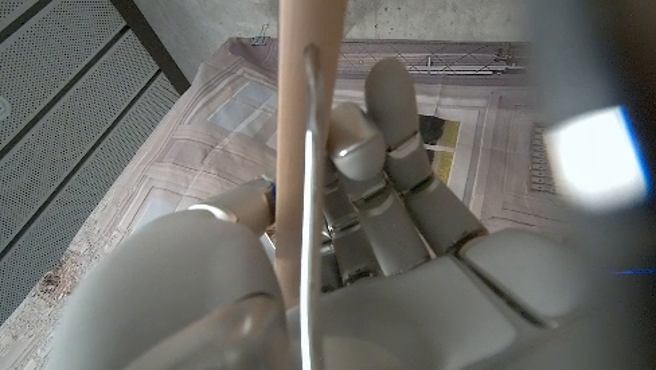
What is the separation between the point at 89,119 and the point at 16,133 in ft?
0.735

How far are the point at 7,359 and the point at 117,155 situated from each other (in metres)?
1.022

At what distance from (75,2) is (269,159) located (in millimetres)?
1064

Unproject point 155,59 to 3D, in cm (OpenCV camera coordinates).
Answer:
(-77.5, -51.1, 136.6)

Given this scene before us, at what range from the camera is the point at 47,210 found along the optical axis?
112.1 centimetres

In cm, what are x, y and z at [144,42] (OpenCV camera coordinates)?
(-78.6, -55.6, 130.7)

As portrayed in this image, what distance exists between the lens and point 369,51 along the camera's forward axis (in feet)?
2.428

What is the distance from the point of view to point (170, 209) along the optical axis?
0.521 m

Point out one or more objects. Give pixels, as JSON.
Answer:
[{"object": "stand", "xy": [296, 115]}]

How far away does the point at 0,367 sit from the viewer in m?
0.448

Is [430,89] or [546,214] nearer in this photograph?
[546,214]

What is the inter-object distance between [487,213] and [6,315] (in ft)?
5.251

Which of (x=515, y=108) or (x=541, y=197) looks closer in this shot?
(x=541, y=197)

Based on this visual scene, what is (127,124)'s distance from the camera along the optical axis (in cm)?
131.9

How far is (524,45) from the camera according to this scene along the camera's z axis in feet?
2.075

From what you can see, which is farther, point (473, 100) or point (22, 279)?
point (22, 279)

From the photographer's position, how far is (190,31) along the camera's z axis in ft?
4.025

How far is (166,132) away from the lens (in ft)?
2.140
